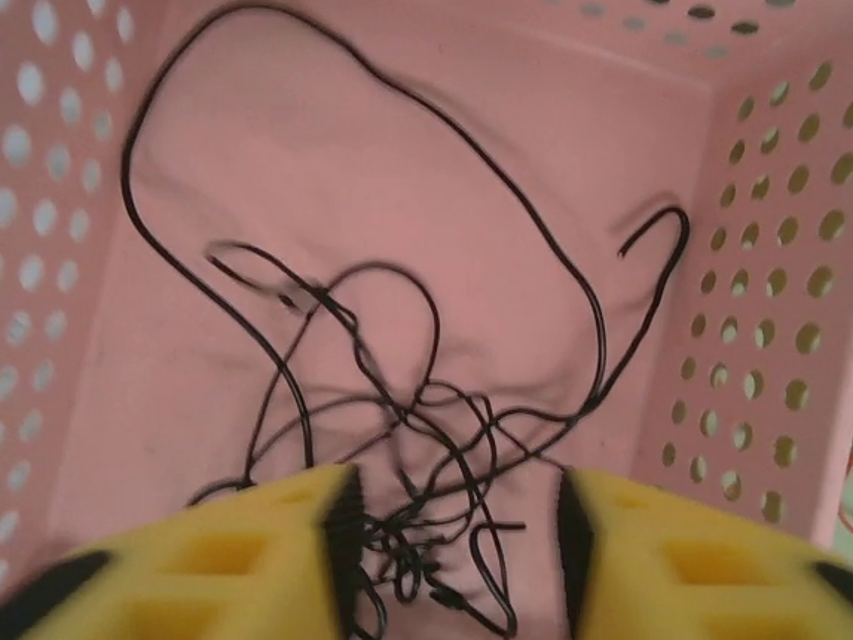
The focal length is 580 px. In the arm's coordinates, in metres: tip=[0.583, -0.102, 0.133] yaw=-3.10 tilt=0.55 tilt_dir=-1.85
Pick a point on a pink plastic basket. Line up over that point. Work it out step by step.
Pink plastic basket: pixel (742, 92)
Spot straight below the gripper: (406, 407)
Gap right in the image ≈ 0.107 m
Gap up in the image ≈ 0.106 m
Image right, in the arm's axes = (cos(yaw), sin(yaw)) = (cos(-3.10), sin(-3.10)) = (-0.999, -0.042)
Image up, in the arm's axes = (-sin(yaw), cos(yaw)) = (0.042, -0.999)
Move = gap right · image right + gap up · image up = 0.107 · (-0.999, -0.042) + 0.106 · (0.042, -0.999) = (-0.102, -0.110) m
Goal = tip + move = (0.583, -0.102) + (-0.102, -0.110) = (0.481, -0.212) m
Length of the move = √((-0.102)² + (-0.110)²) = 0.150 m
Lined up before the move (within 0.02 m)? 0.150 ≥ 0.02, so no
